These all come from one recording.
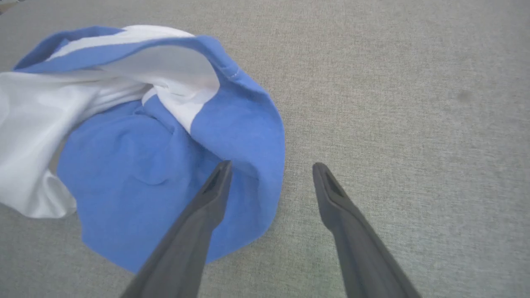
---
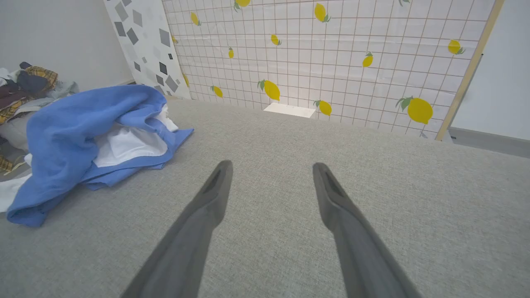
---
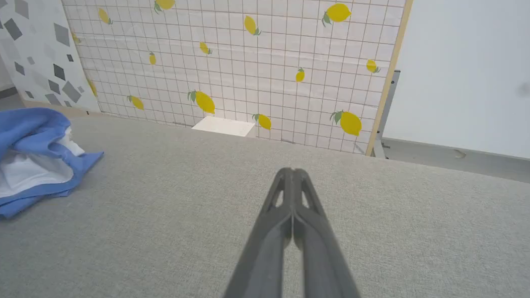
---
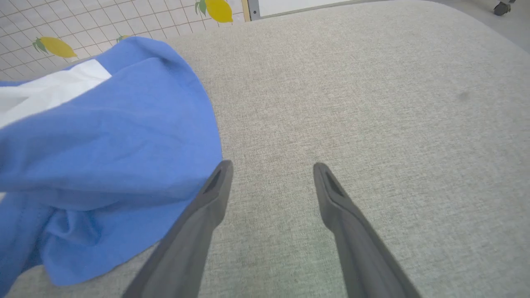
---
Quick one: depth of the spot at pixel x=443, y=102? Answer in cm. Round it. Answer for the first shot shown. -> 16 centimeters or so.
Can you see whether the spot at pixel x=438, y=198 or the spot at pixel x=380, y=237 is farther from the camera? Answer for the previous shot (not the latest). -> That's the spot at pixel x=438, y=198.
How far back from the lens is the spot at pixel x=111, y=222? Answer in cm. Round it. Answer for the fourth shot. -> Somewhere near 13 centimeters.
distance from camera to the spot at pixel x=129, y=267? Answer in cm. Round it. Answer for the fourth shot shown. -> Looks like 12 centimeters.
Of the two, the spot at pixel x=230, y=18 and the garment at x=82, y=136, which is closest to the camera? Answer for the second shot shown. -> The garment at x=82, y=136.
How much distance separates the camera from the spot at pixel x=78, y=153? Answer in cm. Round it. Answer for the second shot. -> Looks like 24 centimeters.
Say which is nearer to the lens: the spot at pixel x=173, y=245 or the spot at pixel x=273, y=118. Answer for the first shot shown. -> The closer one is the spot at pixel x=173, y=245.
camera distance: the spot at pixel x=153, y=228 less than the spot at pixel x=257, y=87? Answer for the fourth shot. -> Yep
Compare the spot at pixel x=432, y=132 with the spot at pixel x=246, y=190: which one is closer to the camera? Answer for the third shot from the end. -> Going with the spot at pixel x=246, y=190.
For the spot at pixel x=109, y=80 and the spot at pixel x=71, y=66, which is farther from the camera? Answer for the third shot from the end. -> The spot at pixel x=109, y=80, by depth.
